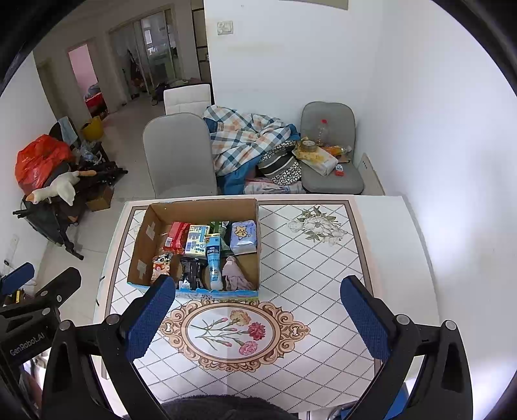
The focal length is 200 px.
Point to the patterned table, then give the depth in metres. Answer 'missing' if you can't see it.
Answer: x=322, y=290, 0.50 metres
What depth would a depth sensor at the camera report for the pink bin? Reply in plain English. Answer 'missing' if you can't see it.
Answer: missing
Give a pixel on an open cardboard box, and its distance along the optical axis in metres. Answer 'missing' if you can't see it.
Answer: x=144, y=235, 0.51 metres
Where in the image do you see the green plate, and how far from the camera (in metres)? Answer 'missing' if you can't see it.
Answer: missing
